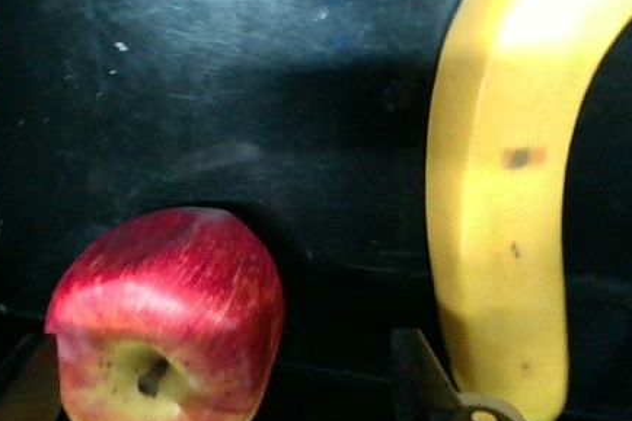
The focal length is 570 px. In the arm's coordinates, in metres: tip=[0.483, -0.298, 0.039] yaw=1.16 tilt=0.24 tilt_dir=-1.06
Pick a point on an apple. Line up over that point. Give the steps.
Apple: pixel (163, 335)
Spot straight below the gripper: (228, 343)
Error right in the picture ≈ -0.014 m
Error up in the picture ≈ 0.014 m
Picture right, in the arm's axes = (cos(yaw), sin(yaw)) = (cos(1.16), sin(1.16)) = (0.399, 0.917)
Picture up, in the arm's axes = (-sin(yaw), cos(yaw)) = (-0.917, 0.399)
Move = error right * picture right + error up * picture up = -0.014 * (0.399, 0.917) + 0.014 * (-0.917, 0.399) = (-0.018, -0.007) m
Goal = tip + move = (0.483, -0.298) + (-0.018, -0.007) = (0.465, -0.305) m
Length of the move = sqrt((-0.018)^2 + (-0.007)^2) = 0.019 m
Lined up to begin with (within 0.02 m)? 0.019 < 0.02, so yes
